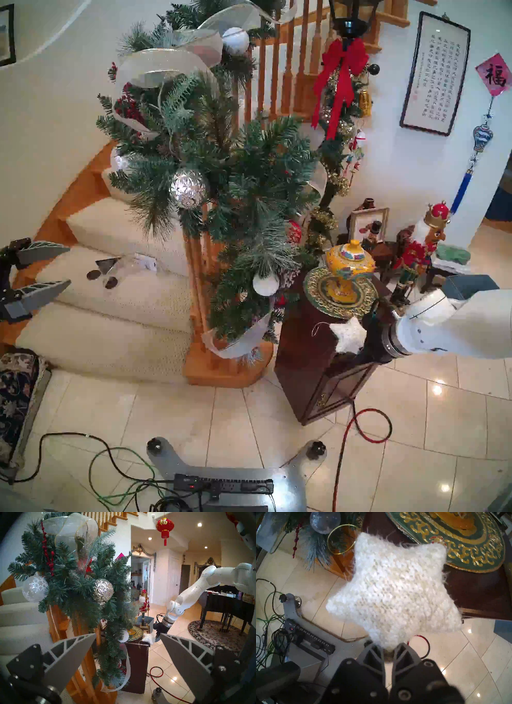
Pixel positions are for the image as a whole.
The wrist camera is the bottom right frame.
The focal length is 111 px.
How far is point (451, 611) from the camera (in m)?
0.086
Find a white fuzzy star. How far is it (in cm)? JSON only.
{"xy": [396, 591], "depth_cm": 7.7}
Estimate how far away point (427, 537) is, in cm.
14.0
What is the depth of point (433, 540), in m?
0.140
